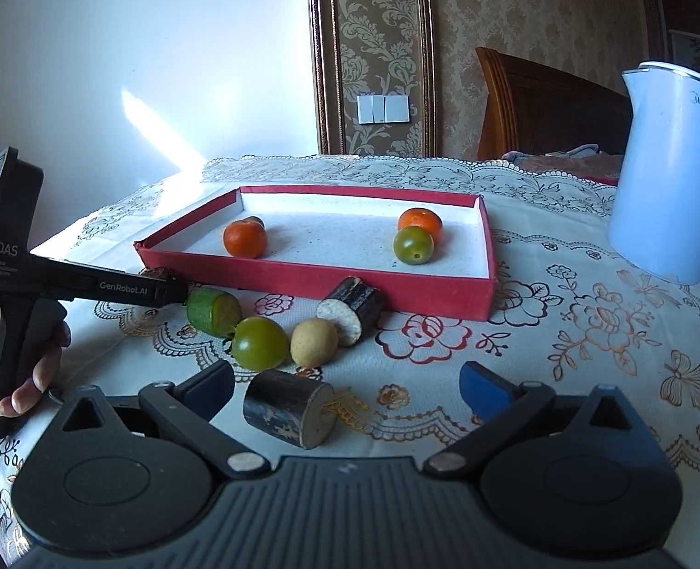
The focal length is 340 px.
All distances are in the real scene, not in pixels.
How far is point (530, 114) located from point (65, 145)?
5.372ft

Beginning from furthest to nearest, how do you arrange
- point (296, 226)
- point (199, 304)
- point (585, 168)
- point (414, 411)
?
point (585, 168) > point (296, 226) > point (199, 304) > point (414, 411)

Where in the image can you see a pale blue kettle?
(666, 172)

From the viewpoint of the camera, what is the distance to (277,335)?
19.6cm

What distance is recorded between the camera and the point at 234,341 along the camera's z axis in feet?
0.63

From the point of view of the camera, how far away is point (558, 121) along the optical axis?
1157 mm

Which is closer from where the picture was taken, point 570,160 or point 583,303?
point 583,303

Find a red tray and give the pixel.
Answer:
[320,290]

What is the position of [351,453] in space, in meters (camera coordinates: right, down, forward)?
(0.001, 0.081, 0.151)

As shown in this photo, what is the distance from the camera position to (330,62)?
0.84 meters

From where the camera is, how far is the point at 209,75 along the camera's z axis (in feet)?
2.62

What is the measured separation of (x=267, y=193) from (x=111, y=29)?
0.89 metres

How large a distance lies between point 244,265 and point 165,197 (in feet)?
1.45

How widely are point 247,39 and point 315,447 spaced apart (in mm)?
1033

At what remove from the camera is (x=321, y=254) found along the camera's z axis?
12.83 inches

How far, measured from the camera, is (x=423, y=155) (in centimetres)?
109.3

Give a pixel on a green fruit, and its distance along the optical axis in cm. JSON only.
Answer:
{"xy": [259, 344], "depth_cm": 18.9}

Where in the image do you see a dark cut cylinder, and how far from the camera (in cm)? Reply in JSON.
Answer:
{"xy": [290, 414], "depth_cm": 12.5}

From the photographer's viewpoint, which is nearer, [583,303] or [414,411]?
[414,411]

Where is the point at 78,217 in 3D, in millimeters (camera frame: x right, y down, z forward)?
(-875, -213, 838)

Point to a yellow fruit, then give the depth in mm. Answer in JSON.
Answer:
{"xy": [313, 341], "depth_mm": 194}

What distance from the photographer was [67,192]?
2.573ft
